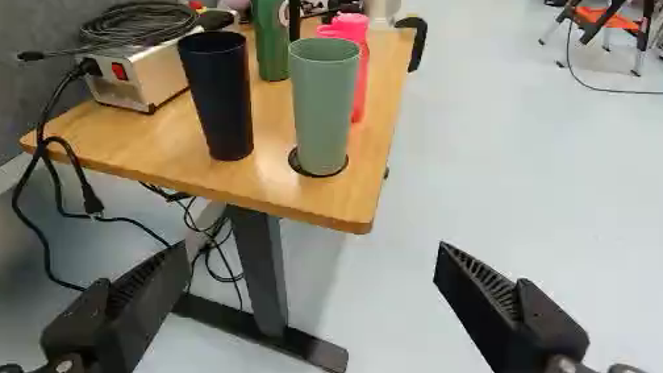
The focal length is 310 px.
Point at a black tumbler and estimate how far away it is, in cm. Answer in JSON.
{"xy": [215, 58], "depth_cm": 37.2}
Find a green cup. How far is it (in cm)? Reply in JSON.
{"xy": [322, 65], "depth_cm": 34.1}
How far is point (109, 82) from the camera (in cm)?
56.2
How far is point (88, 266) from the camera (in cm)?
74.8
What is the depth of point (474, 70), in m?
2.557
